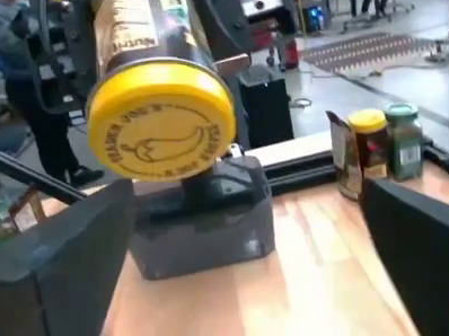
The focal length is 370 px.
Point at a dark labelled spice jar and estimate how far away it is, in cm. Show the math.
Pixel: (402, 112)
Edge pixels: (402, 104), (408, 178)
Size in the image = sqrt((408 - 402)^2 + (178 - 104)^2) = 74 px
True size ≈ 11.1 cm
Distance = focal length * true size / size in the image = 370 * 11.1 / 74 = 55.5 cm
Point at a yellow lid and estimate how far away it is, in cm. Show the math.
Pixel: (161, 120)
Edge pixels: (88, 121), (234, 121)
Size in the image = 234 - 88 = 146 px
True size ≈ 4.6 cm
Distance = focal length * true size / size in the image = 370 * 4.6 / 146 = 11.7 cm
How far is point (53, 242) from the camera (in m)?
0.07
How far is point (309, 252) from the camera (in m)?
0.45
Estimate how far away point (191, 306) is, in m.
0.41
